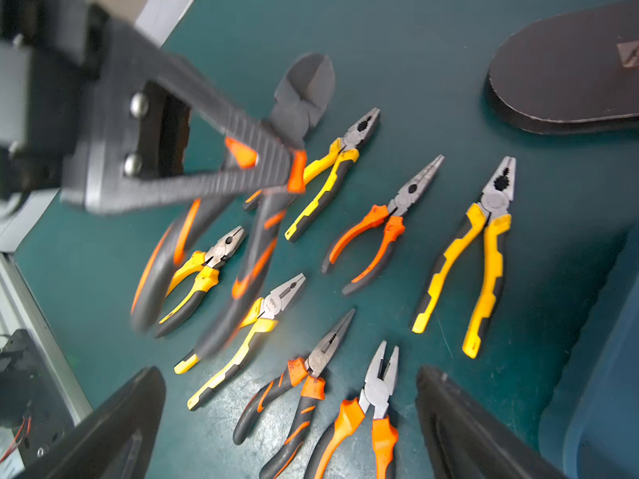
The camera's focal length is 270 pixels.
> After mirroring the image top-to-bottom, is the yellow handle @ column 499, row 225 on the right or left side?
Right.
> If this photo were printed as a transparency, would the yellow handle appear on the left or right when viewed face-up?
Right.
